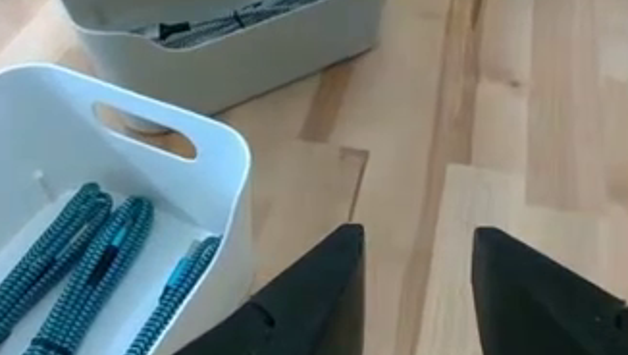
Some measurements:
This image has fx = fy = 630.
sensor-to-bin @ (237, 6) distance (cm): 45
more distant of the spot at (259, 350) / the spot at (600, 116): spot at (600, 116)
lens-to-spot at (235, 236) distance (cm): 26
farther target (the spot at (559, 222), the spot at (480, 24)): spot at (480, 24)
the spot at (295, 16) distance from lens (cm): 35
